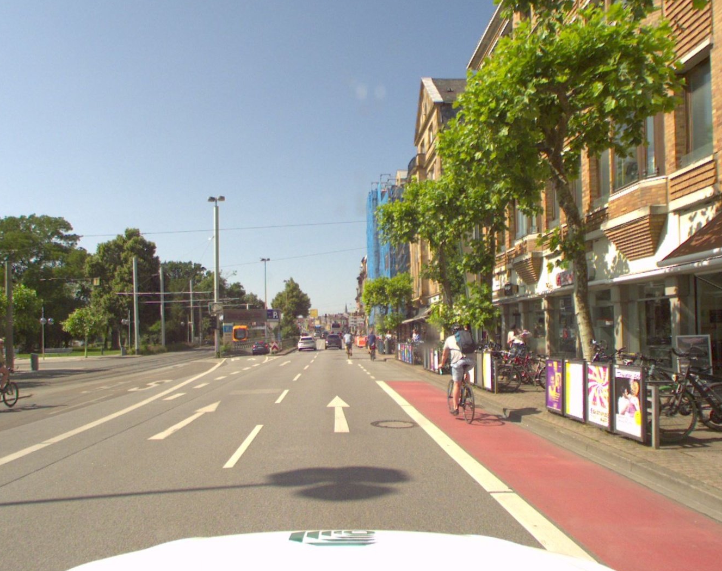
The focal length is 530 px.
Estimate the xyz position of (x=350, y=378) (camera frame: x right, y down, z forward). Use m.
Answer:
(-0.45, 3.39, 19.25)

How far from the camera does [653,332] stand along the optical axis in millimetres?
15759

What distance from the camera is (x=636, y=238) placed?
1450 cm

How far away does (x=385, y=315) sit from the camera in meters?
49.6

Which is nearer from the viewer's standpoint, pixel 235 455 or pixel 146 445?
pixel 235 455

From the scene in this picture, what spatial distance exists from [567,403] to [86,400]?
1295cm

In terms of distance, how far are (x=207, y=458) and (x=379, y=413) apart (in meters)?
4.37

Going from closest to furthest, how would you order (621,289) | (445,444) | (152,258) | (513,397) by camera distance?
(445,444) < (513,397) < (621,289) < (152,258)

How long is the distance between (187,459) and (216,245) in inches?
1452

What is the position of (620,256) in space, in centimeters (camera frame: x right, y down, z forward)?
(734, -76, 1578)

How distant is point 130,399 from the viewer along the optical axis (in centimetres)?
1453

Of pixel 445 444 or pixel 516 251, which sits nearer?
pixel 445 444

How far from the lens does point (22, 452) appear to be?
755cm

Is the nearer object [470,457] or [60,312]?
[470,457]

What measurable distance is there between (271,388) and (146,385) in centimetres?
602

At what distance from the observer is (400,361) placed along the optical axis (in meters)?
28.8

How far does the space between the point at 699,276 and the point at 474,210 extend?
6114 mm

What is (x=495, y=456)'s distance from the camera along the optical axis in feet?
22.3

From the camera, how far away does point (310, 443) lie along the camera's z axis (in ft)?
24.5

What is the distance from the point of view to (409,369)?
73.9ft

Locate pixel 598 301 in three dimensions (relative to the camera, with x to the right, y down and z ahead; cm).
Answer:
(791, 60, 1837)

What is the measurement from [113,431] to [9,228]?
255ft

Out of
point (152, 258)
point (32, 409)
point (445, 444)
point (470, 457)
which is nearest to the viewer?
point (470, 457)
